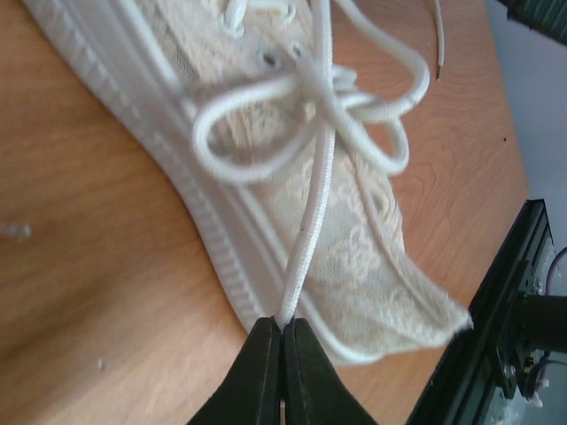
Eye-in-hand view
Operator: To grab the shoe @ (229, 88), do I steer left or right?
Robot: Left, that's it.
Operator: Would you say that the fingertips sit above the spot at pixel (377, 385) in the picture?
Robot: Yes.
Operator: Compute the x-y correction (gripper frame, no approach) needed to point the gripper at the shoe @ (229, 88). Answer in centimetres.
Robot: It's 1.6 cm to the left and 6.2 cm up in the gripper's frame.
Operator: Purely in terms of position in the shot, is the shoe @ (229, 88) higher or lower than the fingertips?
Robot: In the shot, the shoe @ (229, 88) appears higher than the fingertips.
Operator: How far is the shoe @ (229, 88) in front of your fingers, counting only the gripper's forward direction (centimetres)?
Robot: 3.3 cm ahead.
